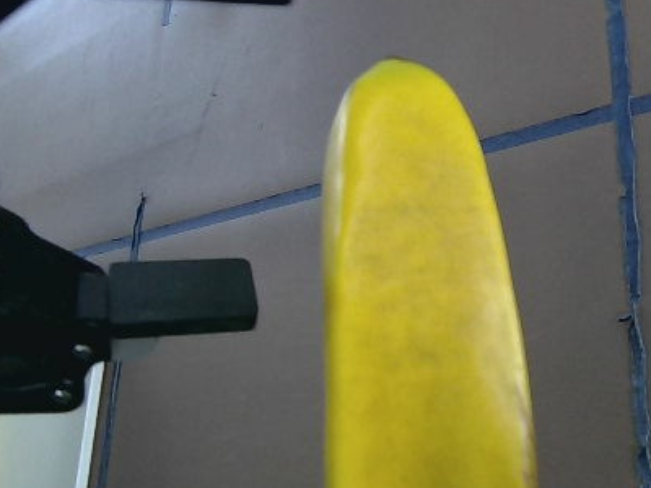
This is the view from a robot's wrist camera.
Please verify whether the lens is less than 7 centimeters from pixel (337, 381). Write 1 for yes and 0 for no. 0
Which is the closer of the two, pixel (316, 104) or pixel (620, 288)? That's pixel (620, 288).
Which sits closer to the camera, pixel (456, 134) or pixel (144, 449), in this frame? That would be pixel (456, 134).
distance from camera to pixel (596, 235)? It's about 37.7 centimeters away.
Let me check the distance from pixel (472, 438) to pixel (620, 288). Estimated: 27.4 centimeters.
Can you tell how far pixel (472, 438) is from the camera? Roughly 11.5 centimeters from the viewpoint.
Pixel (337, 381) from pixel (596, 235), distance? Close to 29.0 centimeters.
